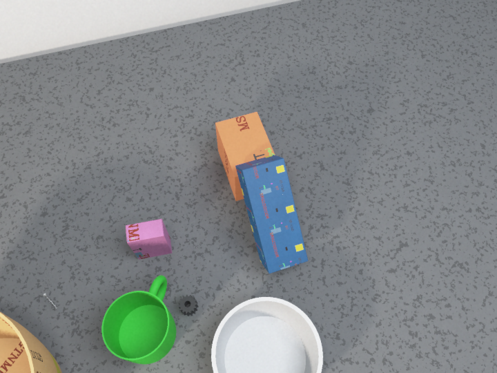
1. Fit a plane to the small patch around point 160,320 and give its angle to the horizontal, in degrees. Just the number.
0
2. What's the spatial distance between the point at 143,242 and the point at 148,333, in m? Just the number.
0.111
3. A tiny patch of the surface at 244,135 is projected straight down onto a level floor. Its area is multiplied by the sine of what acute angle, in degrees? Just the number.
90
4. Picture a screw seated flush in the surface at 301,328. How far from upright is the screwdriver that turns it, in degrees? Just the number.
79
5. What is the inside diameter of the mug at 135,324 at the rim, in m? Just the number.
0.070
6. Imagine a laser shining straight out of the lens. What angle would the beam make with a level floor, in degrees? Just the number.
63
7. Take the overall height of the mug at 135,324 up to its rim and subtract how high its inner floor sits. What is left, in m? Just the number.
0.062
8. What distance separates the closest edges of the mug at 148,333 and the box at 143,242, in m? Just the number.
0.040
